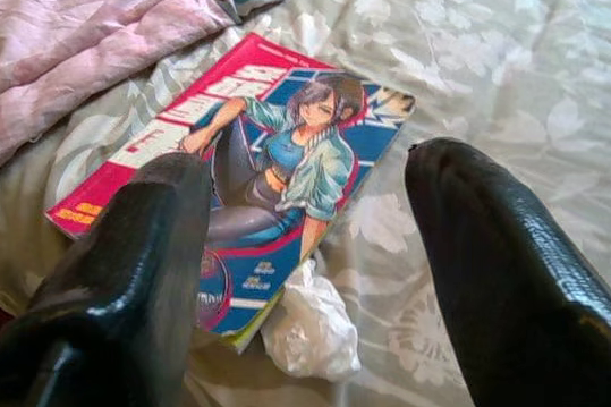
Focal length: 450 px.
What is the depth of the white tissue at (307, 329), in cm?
22.5
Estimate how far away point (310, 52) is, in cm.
36.3
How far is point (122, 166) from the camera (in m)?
0.29
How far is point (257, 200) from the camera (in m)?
0.28
